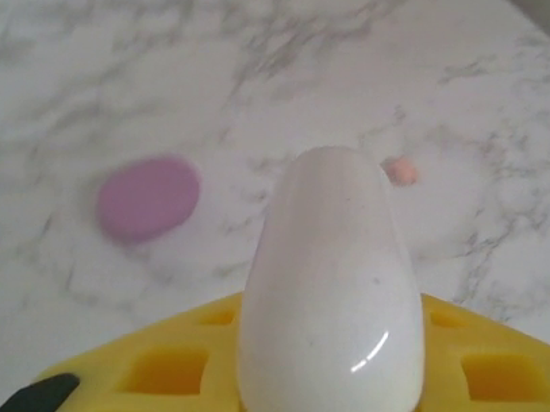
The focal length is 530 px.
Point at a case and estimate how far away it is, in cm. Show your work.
Location: (329, 282)
Edges: (239, 315), (423, 315)
Size in the image = 423 - 239 = 184 px
Actual size ~ 2.3 cm
Depth = focal length * actual size / size in the image = 530 * 2.3 / 184 = 6.6 cm
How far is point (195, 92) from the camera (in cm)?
38.2
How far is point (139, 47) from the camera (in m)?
0.390
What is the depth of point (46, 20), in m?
0.376
